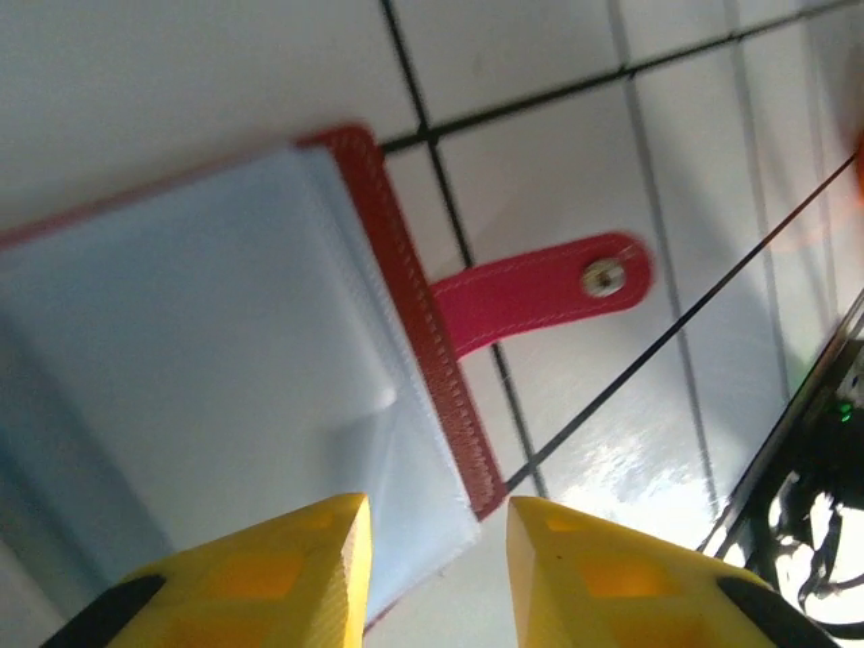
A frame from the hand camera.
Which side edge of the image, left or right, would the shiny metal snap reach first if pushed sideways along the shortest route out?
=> right
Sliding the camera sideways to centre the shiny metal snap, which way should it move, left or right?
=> right
